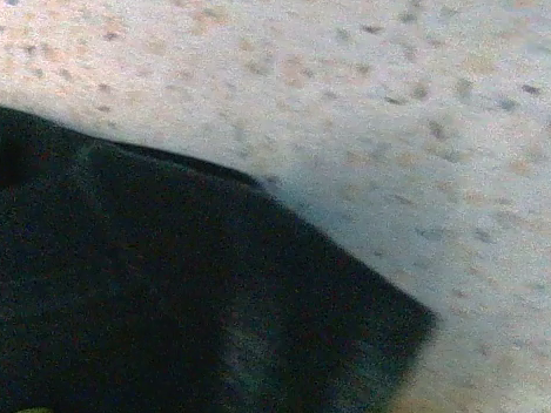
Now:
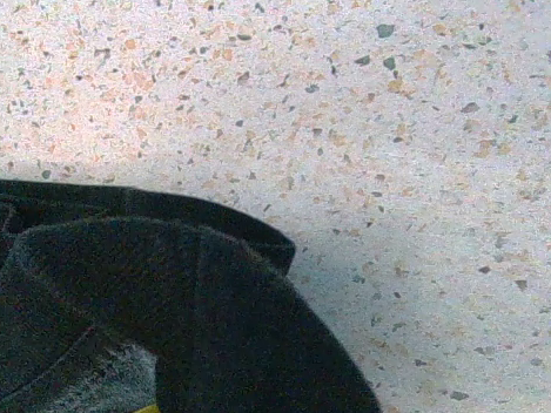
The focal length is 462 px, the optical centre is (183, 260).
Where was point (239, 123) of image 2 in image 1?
out of view
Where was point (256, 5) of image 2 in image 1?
out of view
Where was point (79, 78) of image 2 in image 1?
out of view
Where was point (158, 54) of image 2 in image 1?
out of view
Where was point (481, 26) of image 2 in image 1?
out of view
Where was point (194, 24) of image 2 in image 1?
out of view
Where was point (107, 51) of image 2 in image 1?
out of view
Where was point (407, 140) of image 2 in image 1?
[119, 34]
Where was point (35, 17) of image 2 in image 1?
out of view
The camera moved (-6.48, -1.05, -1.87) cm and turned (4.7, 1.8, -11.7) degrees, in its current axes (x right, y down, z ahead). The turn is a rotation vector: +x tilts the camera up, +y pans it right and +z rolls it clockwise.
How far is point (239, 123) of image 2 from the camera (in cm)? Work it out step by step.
Match in image 1: out of view, so can't triangulate
Estimated depth ~ 13.2 cm
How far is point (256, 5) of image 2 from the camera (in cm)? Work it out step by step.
Match in image 1: out of view, so can't triangulate
Estimated depth ~ 13.0 cm
